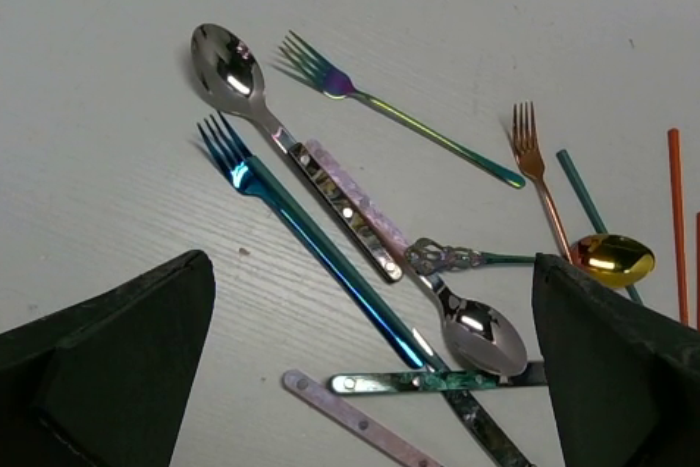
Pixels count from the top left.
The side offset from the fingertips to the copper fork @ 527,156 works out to 112 mm right.
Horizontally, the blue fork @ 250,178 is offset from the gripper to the left.
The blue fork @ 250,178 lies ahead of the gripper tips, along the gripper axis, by 167 mm.
